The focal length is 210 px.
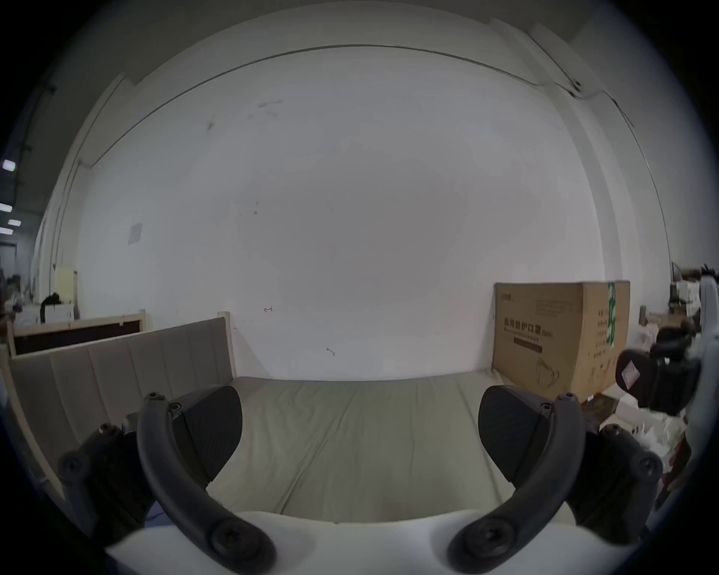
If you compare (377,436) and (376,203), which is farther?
(376,203)

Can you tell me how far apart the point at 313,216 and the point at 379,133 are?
2.149 feet

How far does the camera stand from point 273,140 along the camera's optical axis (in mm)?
1059

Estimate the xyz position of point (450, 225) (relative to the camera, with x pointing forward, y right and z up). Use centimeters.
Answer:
(105.9, 49.0, 34.4)

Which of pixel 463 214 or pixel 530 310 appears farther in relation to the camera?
pixel 463 214

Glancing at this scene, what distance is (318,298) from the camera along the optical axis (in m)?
1.070

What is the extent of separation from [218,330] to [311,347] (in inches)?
19.99

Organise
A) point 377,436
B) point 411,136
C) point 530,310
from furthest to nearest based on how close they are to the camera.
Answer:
point 411,136 > point 530,310 > point 377,436

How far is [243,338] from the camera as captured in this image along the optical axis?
1074 millimetres

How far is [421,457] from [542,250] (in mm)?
1390

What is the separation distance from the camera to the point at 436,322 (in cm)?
106.8

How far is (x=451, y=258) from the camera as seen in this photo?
106.3cm

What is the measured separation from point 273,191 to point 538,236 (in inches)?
65.83

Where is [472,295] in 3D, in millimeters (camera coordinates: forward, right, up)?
(1065, 618, -37)

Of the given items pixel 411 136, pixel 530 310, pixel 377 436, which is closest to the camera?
pixel 377 436

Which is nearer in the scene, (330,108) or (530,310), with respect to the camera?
(530,310)

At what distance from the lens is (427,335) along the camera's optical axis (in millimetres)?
1069

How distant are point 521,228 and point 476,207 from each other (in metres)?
0.357

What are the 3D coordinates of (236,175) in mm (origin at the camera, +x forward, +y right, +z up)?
(1065, -773, 707)

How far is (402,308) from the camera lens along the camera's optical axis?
106.8cm

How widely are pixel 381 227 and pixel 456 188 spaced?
51.1 cm

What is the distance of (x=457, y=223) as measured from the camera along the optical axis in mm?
1058

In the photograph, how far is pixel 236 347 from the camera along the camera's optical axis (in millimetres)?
1075
